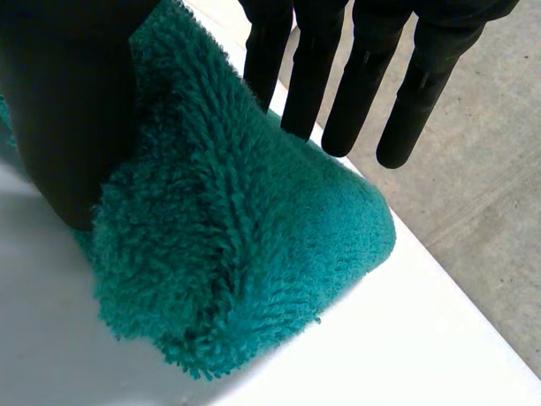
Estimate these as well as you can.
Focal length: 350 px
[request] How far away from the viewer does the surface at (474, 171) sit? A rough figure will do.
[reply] 59 centimeters
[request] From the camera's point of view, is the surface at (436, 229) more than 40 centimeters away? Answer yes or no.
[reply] yes
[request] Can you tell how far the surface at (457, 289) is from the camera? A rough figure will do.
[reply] 54 centimeters
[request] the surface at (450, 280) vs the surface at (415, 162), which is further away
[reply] the surface at (415, 162)
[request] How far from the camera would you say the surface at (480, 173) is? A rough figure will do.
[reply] 58 centimeters
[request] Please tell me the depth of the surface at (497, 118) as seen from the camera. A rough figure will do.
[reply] 58 centimeters
